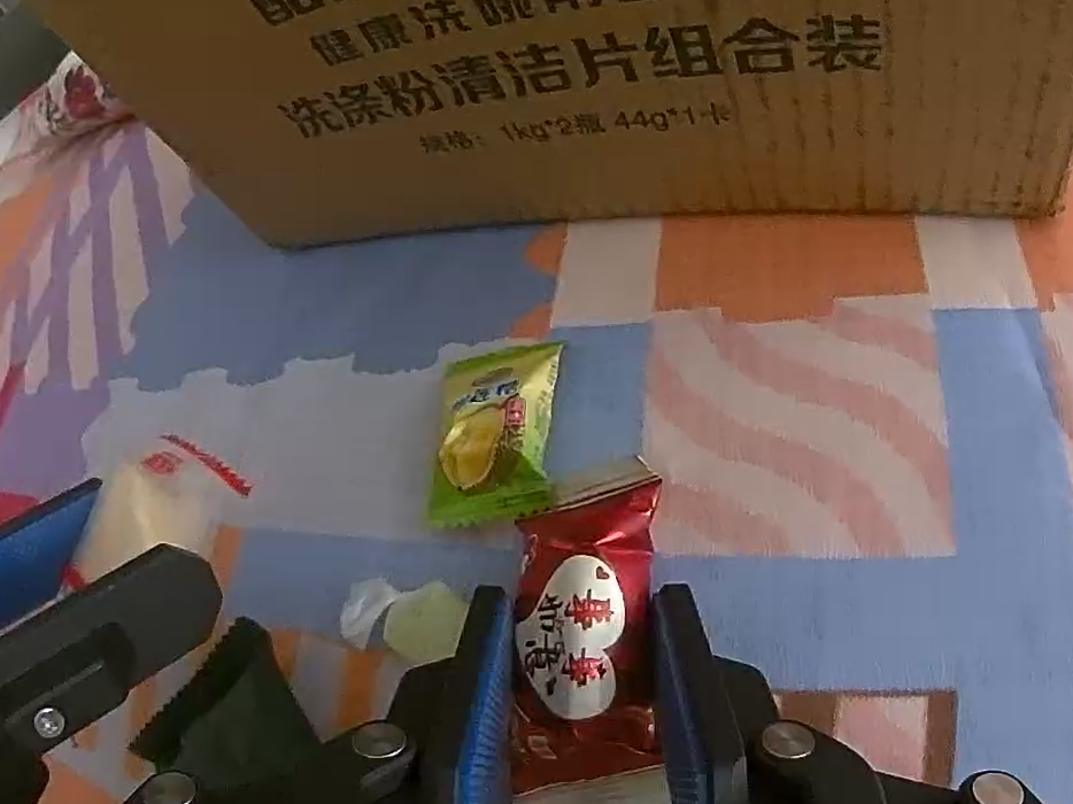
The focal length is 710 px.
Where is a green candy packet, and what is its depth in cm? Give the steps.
Location: (496, 399)
Edges: (441, 430), (546, 438)
Size in the image = sqrt((546 - 441)^2 + (438 - 430)^2) = 105 px
Physical size: about 2.3 cm
Distance from the camera = focal length * physical size / size in the image = 710 * 2.3 / 105 = 15.6 cm
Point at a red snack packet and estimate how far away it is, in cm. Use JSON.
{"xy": [585, 580], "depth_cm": 11.3}
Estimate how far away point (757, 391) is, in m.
0.143
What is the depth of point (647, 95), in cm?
13.2
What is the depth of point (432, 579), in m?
0.148
